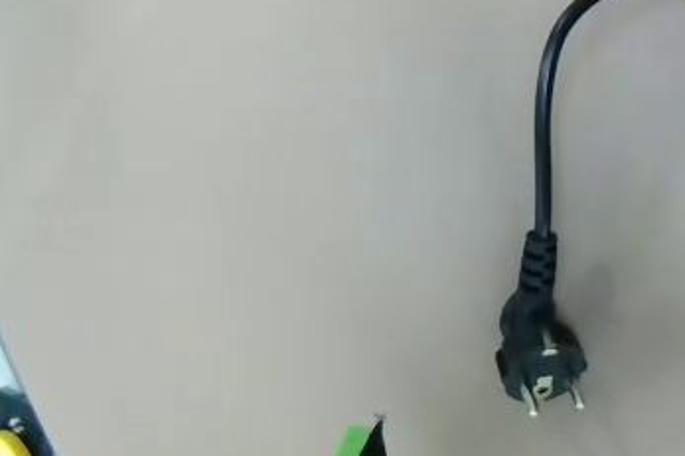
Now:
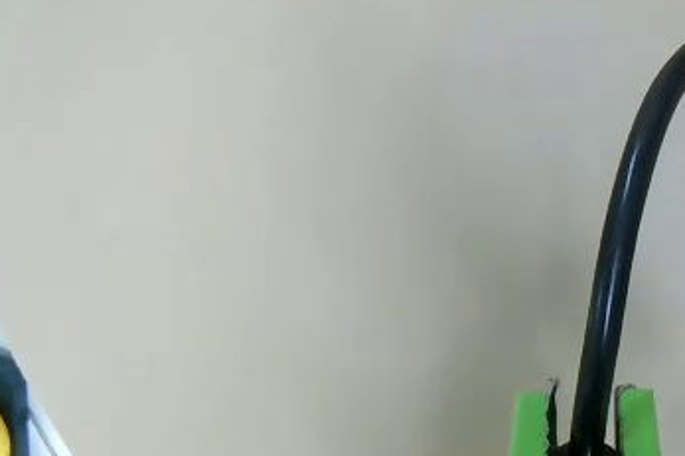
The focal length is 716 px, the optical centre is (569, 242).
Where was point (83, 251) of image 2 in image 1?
[94, 363]
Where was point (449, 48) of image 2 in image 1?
[346, 245]
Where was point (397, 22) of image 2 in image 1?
[311, 222]
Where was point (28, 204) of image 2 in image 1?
[53, 322]
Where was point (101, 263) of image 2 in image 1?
[106, 373]
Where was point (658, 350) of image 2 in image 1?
out of view
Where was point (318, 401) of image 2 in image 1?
out of view
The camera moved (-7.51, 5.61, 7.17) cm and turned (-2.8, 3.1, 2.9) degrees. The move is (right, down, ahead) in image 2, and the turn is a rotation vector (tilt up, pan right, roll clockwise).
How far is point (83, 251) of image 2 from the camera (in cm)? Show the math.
Same point in image 1: (94, 363)
Lens distortion: too large to triangulate
Estimated depth: about 22.3 cm
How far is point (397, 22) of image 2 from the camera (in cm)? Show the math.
Same point in image 1: (311, 222)
Lens distortion: too large to triangulate
Estimated depth: about 22.7 cm
